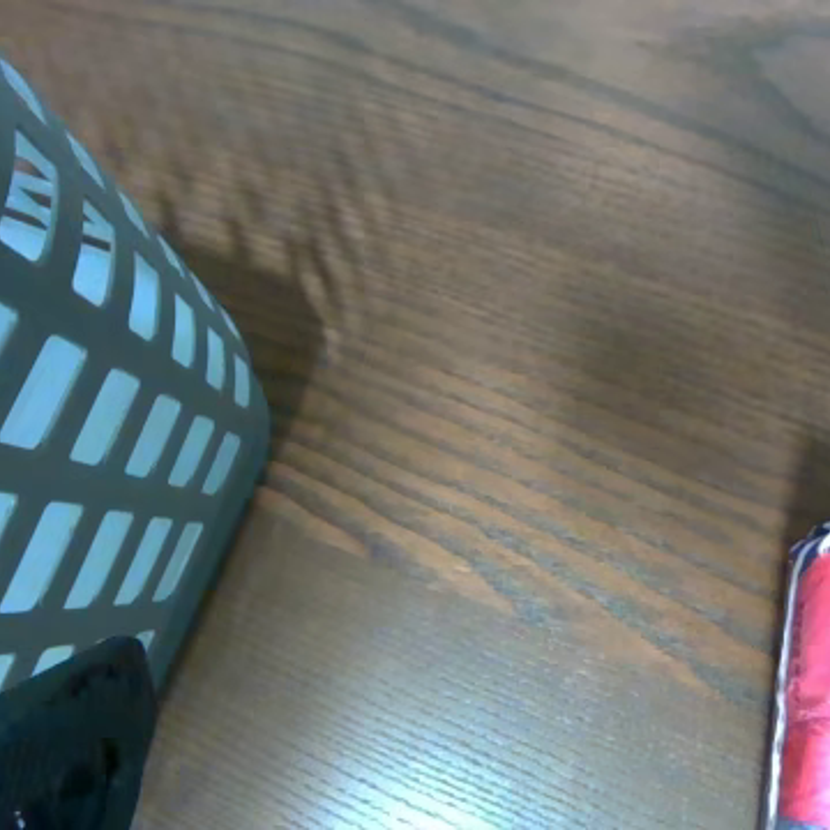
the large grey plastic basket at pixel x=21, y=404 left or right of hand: Left.
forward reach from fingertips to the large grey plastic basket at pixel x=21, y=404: 6.5 centimetres.
